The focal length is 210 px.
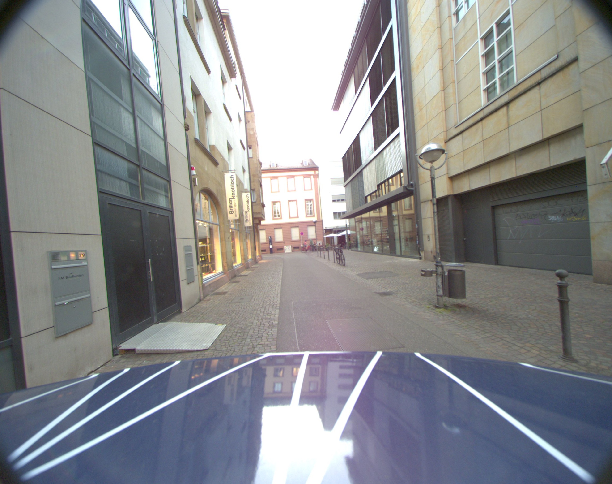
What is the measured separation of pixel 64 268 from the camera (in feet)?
8.30

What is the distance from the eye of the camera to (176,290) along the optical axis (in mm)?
4938

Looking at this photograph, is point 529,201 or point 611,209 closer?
point 611,209

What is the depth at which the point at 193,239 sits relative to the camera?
6011 mm

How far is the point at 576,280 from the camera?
594 centimetres

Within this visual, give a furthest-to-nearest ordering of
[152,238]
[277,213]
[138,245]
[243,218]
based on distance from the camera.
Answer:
[277,213], [243,218], [152,238], [138,245]

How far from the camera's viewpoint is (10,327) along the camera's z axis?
6.60 feet

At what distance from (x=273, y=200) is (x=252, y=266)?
2114 centimetres

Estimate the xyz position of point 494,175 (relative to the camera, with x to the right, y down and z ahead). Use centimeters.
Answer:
(662, -241, 759)

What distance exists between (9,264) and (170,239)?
2881 mm

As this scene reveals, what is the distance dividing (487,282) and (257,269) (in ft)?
38.8

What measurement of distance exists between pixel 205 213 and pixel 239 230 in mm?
3886

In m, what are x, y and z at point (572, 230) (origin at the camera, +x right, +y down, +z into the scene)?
(7.45, -0.39, 6.04)

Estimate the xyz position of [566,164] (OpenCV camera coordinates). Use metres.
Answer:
(6.82, -2.11, 5.66)

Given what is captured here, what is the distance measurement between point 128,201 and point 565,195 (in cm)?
1118

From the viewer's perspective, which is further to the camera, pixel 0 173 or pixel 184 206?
pixel 184 206

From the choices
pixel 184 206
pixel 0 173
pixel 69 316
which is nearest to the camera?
pixel 0 173

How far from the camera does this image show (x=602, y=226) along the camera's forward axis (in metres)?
4.93

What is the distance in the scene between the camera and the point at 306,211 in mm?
35605

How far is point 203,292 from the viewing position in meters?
6.75

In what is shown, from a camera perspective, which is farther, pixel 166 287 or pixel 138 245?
pixel 166 287

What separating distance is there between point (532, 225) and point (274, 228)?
3093 cm

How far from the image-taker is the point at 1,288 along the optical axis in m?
1.99
